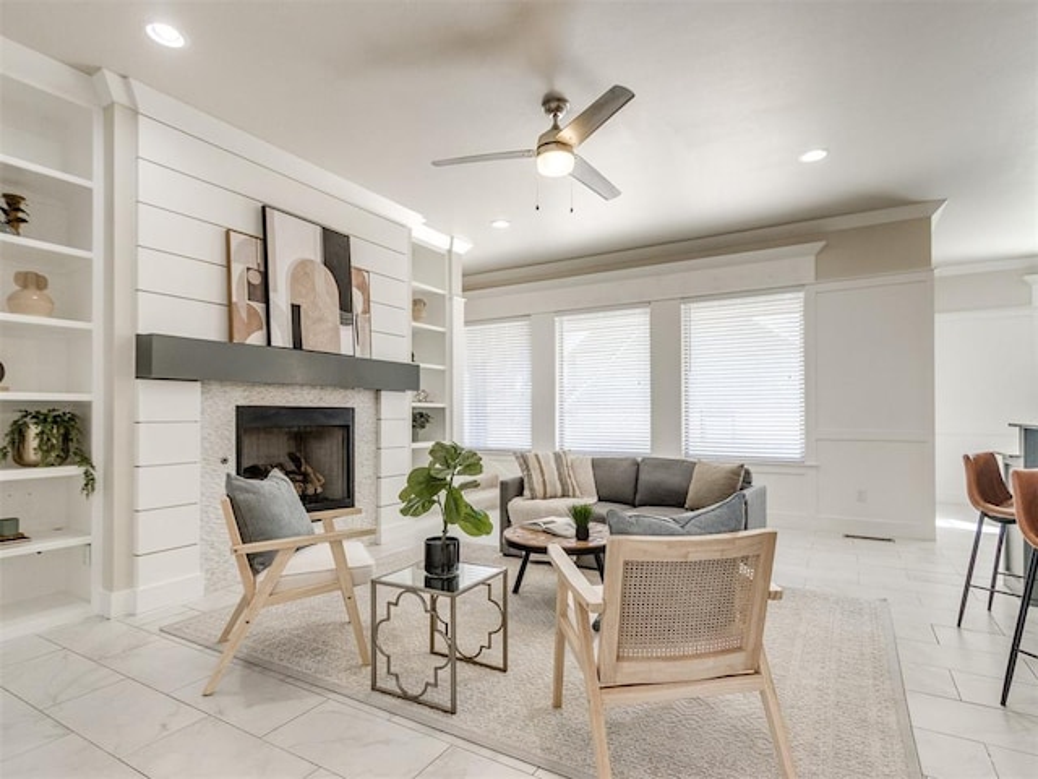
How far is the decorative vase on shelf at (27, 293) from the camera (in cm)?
294.5
